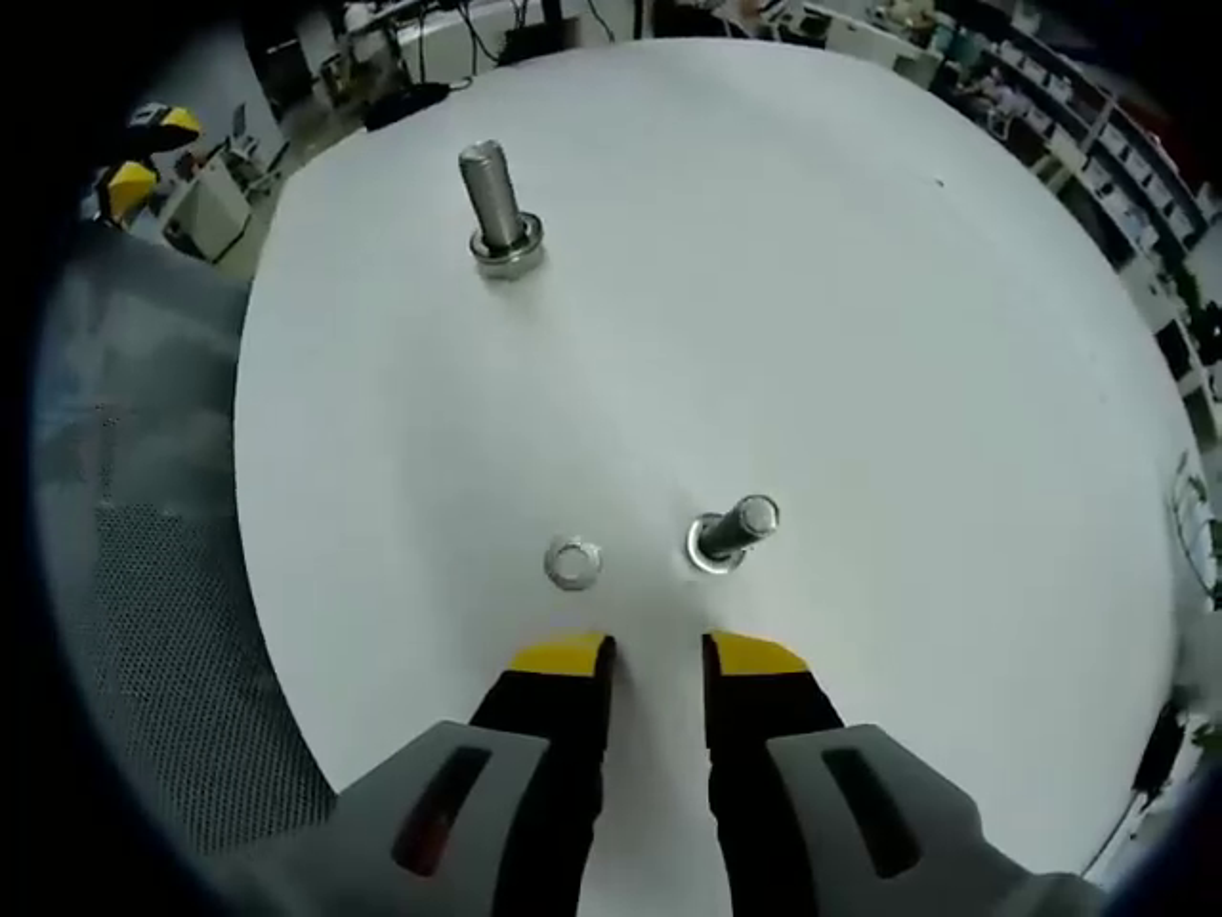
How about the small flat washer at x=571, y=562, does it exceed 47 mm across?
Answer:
nope
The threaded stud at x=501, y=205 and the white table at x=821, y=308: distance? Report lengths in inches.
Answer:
about 6.2 in
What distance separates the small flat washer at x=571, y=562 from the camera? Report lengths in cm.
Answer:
about 13.5 cm
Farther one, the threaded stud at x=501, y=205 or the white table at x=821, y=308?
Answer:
the white table
